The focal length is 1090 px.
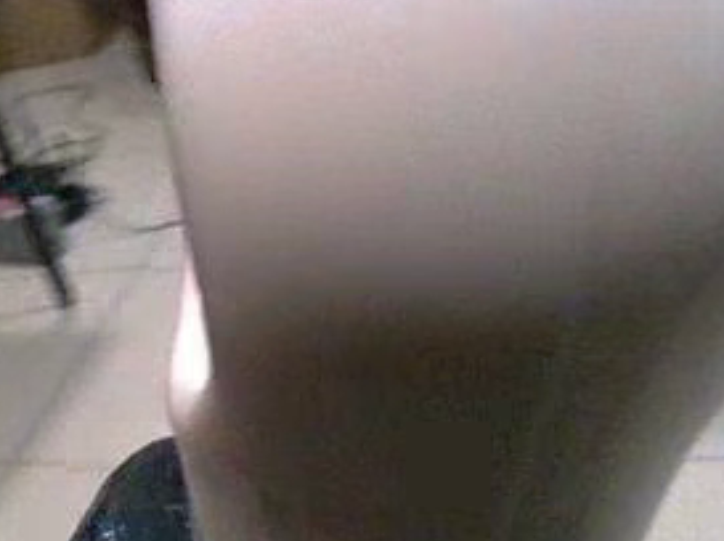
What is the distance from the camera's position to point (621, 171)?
50 millimetres

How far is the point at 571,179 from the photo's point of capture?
0.160 ft

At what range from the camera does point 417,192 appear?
0.048 meters

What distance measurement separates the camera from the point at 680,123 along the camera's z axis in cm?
5.1

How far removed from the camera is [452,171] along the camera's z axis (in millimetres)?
48
